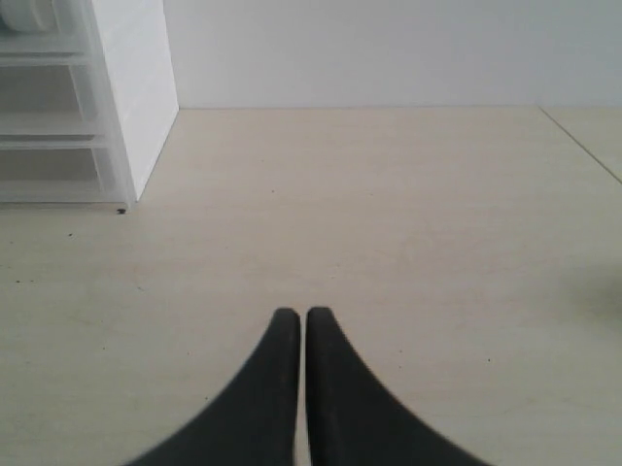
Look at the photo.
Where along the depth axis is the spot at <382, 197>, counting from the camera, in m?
0.497 m
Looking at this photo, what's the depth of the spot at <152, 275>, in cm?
39.5 cm
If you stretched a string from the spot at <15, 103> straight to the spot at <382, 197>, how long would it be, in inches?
13.8 in
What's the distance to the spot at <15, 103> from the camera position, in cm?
42.3 cm
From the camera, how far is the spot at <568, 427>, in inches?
11.5 in
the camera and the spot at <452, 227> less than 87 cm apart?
yes
